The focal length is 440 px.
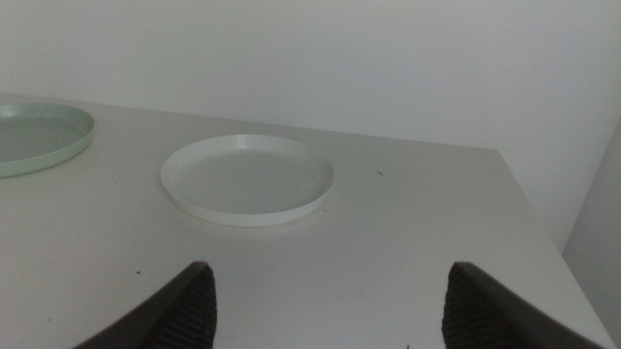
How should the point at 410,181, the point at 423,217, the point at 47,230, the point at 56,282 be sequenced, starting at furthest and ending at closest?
the point at 410,181
the point at 423,217
the point at 47,230
the point at 56,282

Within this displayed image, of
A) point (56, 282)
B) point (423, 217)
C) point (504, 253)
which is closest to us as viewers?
point (56, 282)

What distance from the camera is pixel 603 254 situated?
23.98 inches

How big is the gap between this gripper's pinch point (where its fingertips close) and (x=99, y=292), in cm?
27.8

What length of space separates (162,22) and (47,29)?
17.4 cm

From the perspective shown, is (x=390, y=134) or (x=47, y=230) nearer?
(x=47, y=230)

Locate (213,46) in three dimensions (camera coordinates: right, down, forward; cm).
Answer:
(-13.4, -17.7, 61.1)

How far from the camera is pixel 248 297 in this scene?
34.2cm

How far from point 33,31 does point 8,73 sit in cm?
8.8

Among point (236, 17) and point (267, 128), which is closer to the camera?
point (236, 17)

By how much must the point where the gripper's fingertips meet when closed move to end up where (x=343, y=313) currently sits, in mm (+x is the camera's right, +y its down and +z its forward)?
(18, 75, 216)

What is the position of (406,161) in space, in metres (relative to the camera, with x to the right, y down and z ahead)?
(0.127, -0.016, 0.584)

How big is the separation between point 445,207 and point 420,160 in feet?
0.39

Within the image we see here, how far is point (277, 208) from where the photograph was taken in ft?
1.47

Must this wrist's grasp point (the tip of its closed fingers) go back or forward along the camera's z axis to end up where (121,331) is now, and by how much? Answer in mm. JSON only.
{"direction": "back", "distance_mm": 39}

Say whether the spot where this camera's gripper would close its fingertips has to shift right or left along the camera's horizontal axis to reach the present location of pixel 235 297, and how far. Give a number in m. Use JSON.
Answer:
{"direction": "left", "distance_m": 0.065}

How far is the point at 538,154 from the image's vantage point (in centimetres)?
63.8

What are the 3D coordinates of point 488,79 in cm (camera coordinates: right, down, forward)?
(24.0, -12.6, 59.5)

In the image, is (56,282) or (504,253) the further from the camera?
(504,253)

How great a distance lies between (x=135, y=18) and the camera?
60.6cm

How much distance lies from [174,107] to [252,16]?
18.6 centimetres

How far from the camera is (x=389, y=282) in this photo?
37.0 centimetres

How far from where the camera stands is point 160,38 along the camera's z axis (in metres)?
0.62

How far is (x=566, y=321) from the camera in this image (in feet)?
1.13

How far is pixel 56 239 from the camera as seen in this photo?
38.1 cm

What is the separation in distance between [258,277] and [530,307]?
0.29 m

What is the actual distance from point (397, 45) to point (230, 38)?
0.743 feet
